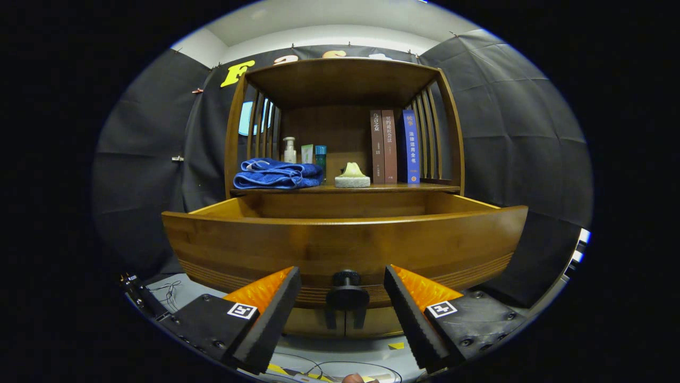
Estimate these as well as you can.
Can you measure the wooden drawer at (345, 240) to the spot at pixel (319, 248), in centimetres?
The estimated distance from the spot at pixel (319, 248) to the wooden drawer at (345, 240) is 2.3 cm.
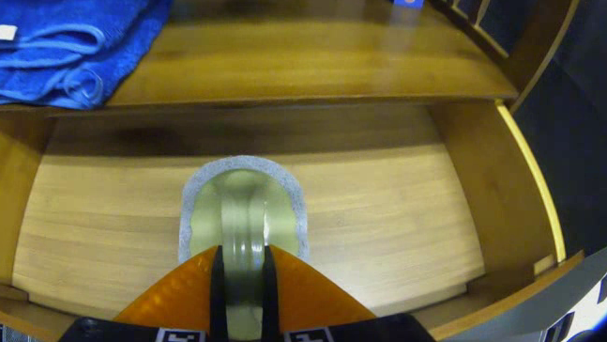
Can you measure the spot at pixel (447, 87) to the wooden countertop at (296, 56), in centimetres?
The estimated distance from the wooden countertop at (296, 56) to the spot at pixel (447, 87) is 12.8 cm.
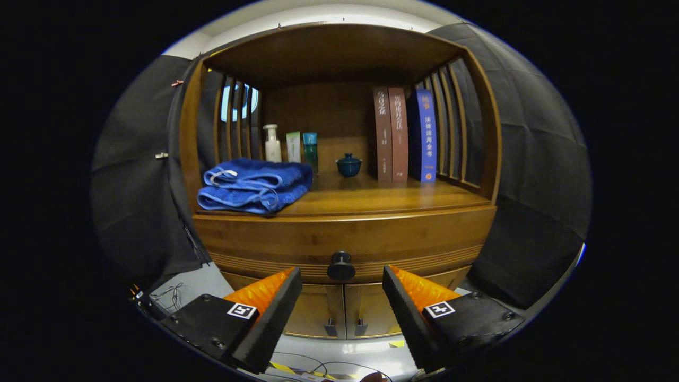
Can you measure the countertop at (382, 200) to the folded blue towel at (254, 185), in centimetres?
The estimated distance from the folded blue towel at (254, 185) to the countertop at (382, 200) is 19.7 cm.
